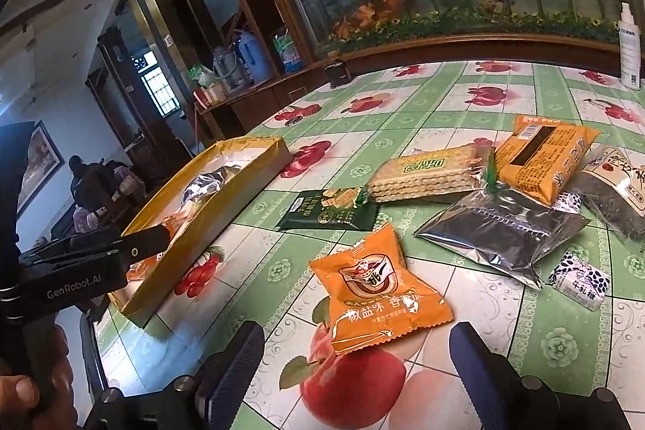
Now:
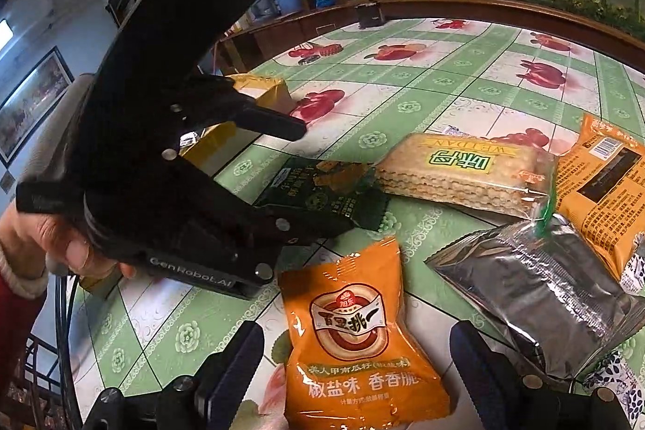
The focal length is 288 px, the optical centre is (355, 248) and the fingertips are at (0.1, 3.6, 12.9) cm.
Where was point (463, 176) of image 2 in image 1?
[428, 172]
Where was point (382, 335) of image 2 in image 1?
[392, 279]
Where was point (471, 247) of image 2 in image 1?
[442, 215]
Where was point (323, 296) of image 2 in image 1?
[345, 268]
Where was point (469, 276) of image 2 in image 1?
[444, 230]
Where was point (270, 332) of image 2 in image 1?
[308, 304]
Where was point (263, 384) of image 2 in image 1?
[308, 341]
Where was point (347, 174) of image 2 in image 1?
[346, 195]
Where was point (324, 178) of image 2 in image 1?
[329, 200]
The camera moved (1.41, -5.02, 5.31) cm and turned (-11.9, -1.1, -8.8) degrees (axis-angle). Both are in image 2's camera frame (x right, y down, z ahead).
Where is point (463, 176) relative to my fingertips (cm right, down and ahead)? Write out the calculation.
Same point in image 1: (428, 172)
Lens distortion: small
Corrected for the turn = (428, 172) rotated by (11.9, 1.1, 8.8) degrees = (456, 117)
Parallax in y = 117 - 176 = -59 px
Pixels from centre = 117 - 248 = -131 px
Depth = (focal length × move down - pixels from centre × move ahead) / parallax = (288 × (-5.02) - (-131) × 5.31) / (-59) = (-1445.76 - (-695.61)) / (-59) = -750.15 / (-59) = 12.7 cm
Right of the camera ≈ 5.2 cm
Down from the camera ≈ -3.5 cm
From the fingertips = (right, down, depth) - fingertips = (5.2, -3.5, 12.7) - (0.1, 3.6, 12.9) = (5.1, -7.1, -0.2) cm
Between the fingers? no
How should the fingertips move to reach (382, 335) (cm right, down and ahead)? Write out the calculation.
Same point in image 1: (392, 279)
Lens distortion: small
Corrected for the turn = (392, 279) rotated by (11.9, 1.1, 8.8) degrees = (397, 225)
Parallax in y = 225 - 335 = -110 px
Pixels from centre = 225 - 248 = -23 px
Depth = (focal length × move down - pixels from centre × move ahead) / parallax = (288 × (-5.02) - (-23) × 5.31) / (-110) = (-1445.76 - (-122.13)) / (-110) = -1323.63 / (-110) = 12.0 cm
Right of the camera ≈ 1.2 cm
Down from the camera ≈ 3.8 cm
From the fingertips = (right, down, depth) - fingertips = (1.2, 3.8, 12.0) - (0.1, 3.6, 12.9) = (1.1, 0.2, -0.9) cm
Between the fingers? yes
